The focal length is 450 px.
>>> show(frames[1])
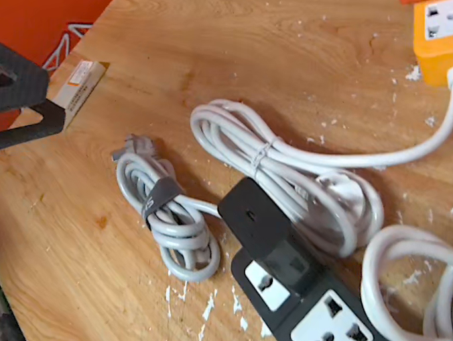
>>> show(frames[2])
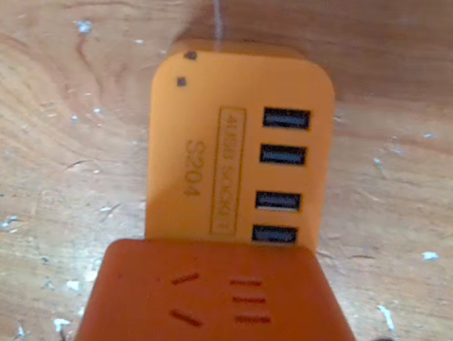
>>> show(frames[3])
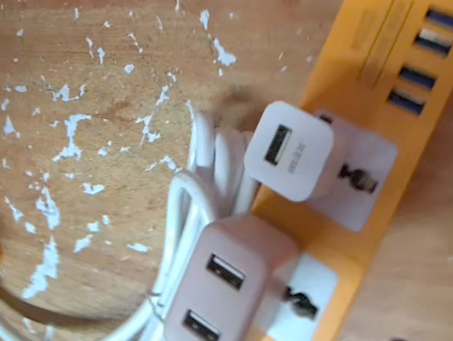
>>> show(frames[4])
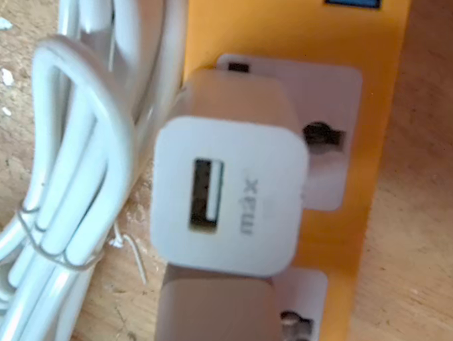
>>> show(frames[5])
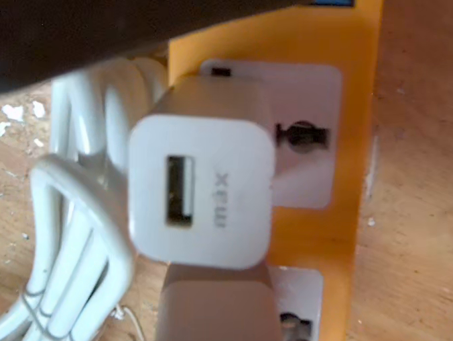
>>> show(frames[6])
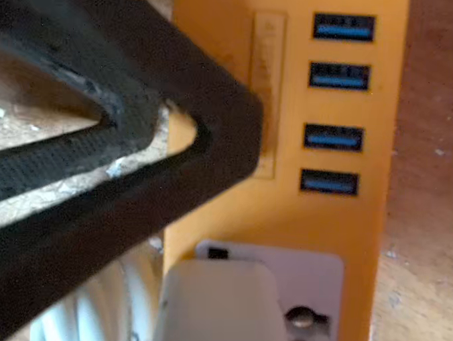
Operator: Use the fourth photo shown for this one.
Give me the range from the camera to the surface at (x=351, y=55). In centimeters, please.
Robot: 9.8 centimeters or so.
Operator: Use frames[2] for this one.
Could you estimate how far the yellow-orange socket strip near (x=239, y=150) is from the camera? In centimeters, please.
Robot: I'd say 11.1 centimeters.
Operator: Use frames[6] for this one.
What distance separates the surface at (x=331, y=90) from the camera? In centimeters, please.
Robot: Roughly 9.4 centimeters from the viewpoint.
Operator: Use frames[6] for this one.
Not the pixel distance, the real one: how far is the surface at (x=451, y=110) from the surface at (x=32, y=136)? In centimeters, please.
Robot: Approximately 12.2 centimeters.
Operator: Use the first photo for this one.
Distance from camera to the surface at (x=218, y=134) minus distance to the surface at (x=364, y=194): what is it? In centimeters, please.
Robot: by 8.0 centimeters
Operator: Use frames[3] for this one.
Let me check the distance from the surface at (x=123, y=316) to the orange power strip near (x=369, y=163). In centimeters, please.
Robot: About 15.0 centimeters.
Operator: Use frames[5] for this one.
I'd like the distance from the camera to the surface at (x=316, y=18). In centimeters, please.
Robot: 10.1 centimeters, roughly.
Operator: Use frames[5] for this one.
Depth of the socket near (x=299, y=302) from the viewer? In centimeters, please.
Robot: Estimated at 12.4 centimeters.
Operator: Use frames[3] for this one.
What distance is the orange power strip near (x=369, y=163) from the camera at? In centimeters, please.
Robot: The depth is 16.7 centimeters.
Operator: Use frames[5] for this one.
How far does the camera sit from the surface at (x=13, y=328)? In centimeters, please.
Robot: It's roughly 17.1 centimeters from the lens.
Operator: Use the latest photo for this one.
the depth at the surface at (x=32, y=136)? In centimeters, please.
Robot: About 13.7 centimeters from the camera.
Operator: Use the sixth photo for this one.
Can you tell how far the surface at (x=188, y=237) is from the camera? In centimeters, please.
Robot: Approximately 10.4 centimeters.
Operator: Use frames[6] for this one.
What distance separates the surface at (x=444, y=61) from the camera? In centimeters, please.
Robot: 11.8 centimeters from the camera.
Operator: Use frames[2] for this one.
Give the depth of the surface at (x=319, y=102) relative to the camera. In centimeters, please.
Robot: It's about 10.9 centimeters away.
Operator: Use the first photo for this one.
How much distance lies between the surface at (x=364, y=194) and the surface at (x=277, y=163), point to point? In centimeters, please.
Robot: I'd say 6.5 centimeters.
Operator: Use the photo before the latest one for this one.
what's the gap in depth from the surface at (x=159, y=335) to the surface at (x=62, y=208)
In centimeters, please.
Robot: Approximately 5.4 centimeters.
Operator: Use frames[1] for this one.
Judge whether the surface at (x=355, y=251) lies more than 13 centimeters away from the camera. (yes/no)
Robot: Yes.
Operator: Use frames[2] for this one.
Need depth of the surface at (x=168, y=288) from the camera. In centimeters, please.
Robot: 9.9 centimeters.
